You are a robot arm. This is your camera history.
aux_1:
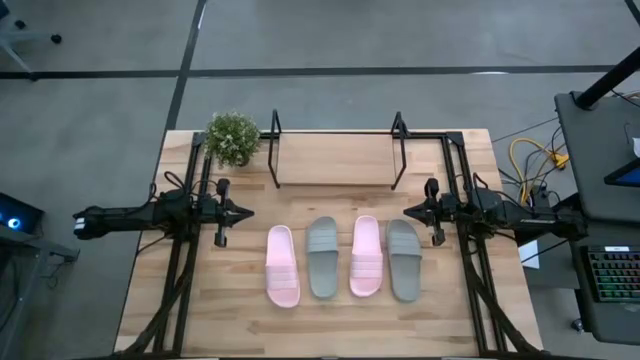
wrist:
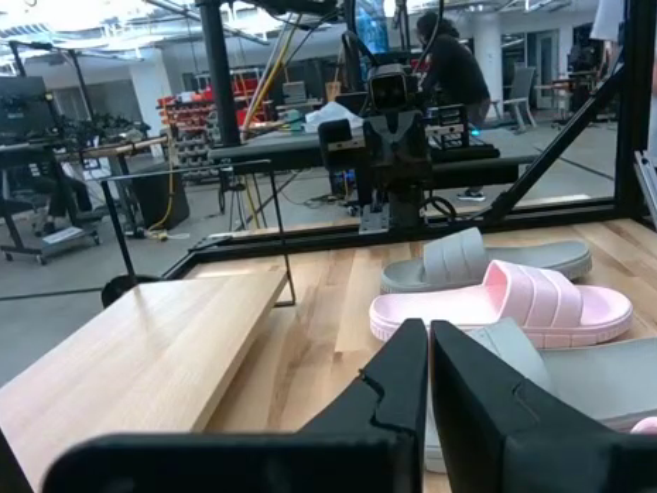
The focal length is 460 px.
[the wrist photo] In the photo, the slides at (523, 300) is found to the right of the gripper.
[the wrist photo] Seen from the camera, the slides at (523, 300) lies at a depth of nineteen inches.
